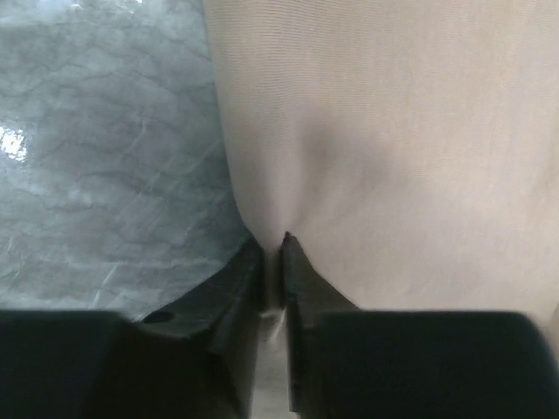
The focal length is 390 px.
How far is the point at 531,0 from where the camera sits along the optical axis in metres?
0.135

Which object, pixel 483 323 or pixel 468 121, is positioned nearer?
pixel 483 323

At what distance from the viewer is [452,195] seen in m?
0.160

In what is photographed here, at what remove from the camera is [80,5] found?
109 millimetres

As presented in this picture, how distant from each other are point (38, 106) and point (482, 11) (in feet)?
0.483

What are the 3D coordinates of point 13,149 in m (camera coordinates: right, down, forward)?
(-0.079, -0.018, 0.116)

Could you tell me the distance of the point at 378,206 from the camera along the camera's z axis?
0.505ft

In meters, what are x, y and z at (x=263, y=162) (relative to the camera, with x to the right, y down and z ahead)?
(-0.005, -0.016, 0.134)

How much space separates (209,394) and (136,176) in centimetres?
8.6

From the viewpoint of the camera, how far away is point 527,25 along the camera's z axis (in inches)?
5.45

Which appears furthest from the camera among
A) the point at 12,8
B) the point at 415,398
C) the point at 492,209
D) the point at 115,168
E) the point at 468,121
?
the point at 492,209

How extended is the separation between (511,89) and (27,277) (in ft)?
0.612

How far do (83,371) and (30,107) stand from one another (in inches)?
4.26

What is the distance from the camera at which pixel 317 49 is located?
12.6 cm

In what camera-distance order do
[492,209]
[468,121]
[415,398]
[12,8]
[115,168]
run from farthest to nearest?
1. [492,209]
2. [468,121]
3. [115,168]
4. [12,8]
5. [415,398]

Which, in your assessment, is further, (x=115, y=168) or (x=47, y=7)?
(x=115, y=168)

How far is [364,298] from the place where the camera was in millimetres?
170

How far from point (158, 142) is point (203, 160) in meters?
0.016

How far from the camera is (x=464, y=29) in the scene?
0.133 meters

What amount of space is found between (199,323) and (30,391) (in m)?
0.040

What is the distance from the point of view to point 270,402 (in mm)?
180

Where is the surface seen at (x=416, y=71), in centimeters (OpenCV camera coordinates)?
(4.8, -4.9, 13.6)

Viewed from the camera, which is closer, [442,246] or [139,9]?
[139,9]
